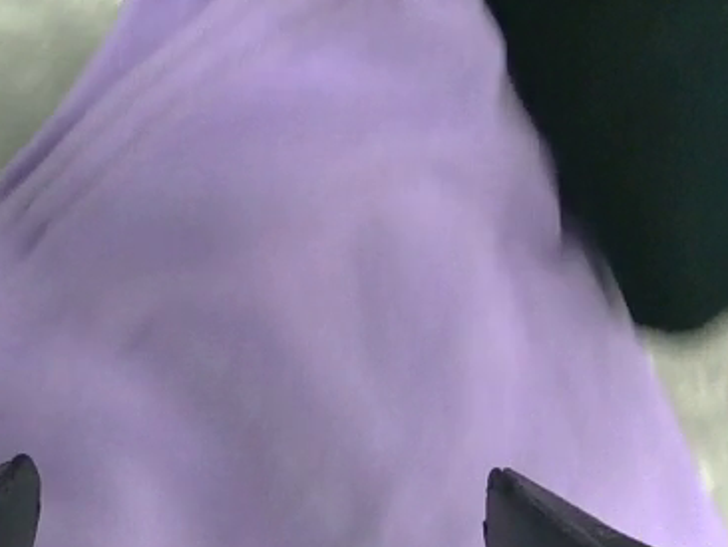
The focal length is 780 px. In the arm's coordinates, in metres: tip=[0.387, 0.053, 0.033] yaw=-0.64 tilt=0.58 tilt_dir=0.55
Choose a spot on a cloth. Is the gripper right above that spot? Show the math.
Cloth: at (273, 295)
Where the gripper would land: (237, 433)
Gap right in the picture: about 0.008 m
Gap up in the picture: about 0.031 m
Picture right, in the arm's axes = (cos(yaw), sin(yaw)) = (cos(-0.64), sin(-0.64)) = (0.802, -0.597)
Picture up, in the arm's axes = (-sin(yaw), cos(yaw)) = (0.597, 0.802)
Move = gap right * picture right + gap up * picture up = 0.008 * (0.802, -0.597) + 0.031 * (0.597, 0.802) = (0.025, 0.020) m
Goal = tip + move = (0.387, 0.053) + (0.025, 0.020) = (0.412, 0.073) m
Distance to move = sqrt(0.025^2 + 0.020^2) = 0.032 m
Lined up (within 0.02 m)? 0.032 >= 0.02, so no
